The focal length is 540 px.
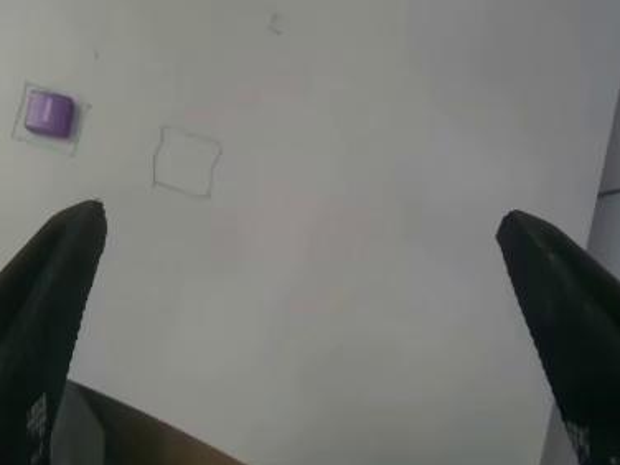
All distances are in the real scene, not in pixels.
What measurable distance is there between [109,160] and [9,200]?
82 mm

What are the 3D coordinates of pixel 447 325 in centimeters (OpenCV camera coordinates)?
(11.6, 8.0, 46.8)

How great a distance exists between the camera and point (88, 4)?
417mm

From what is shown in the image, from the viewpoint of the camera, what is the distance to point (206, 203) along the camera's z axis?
42.9 cm

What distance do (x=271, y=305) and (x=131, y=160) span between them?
16.2cm

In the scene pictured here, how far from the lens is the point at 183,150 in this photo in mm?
428

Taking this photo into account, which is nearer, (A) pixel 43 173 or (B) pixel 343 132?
(A) pixel 43 173

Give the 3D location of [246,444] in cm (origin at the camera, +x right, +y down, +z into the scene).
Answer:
(-5.1, 17.0, 42.1)

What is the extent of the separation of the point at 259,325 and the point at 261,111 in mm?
176

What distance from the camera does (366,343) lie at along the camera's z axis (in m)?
0.450

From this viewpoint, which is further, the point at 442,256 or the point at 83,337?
the point at 442,256

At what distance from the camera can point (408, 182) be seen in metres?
0.470

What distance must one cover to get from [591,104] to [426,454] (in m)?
0.348

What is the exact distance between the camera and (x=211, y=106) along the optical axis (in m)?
0.436

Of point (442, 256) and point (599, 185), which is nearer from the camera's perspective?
point (442, 256)

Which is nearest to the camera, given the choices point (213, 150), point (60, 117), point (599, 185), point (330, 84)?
point (60, 117)

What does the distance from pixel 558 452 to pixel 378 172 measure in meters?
0.296

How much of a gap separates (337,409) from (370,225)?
155 millimetres

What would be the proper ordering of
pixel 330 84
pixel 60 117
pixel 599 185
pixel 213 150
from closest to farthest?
pixel 60 117 < pixel 213 150 < pixel 330 84 < pixel 599 185

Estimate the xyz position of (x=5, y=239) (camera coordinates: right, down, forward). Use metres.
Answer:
(-0.233, 0.006, 0.389)

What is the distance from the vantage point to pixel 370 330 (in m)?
0.452

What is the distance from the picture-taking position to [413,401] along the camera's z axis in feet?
1.494

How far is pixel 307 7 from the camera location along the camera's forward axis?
461mm
